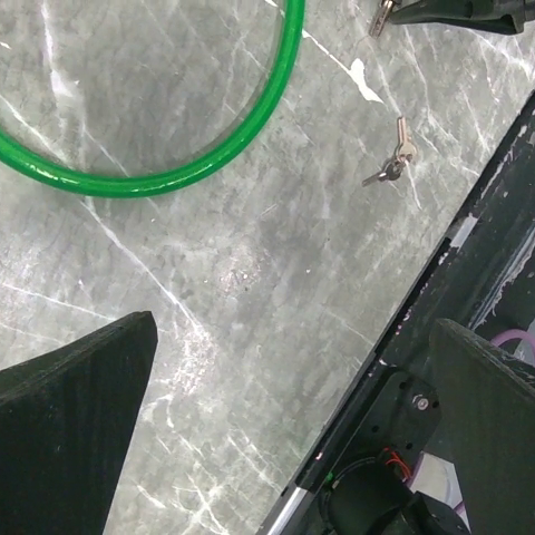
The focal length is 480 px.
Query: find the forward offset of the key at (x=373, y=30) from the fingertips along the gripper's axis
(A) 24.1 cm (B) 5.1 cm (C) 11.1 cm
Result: A
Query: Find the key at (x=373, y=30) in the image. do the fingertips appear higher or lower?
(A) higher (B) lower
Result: B
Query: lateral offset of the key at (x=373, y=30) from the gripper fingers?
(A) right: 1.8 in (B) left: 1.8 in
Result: A
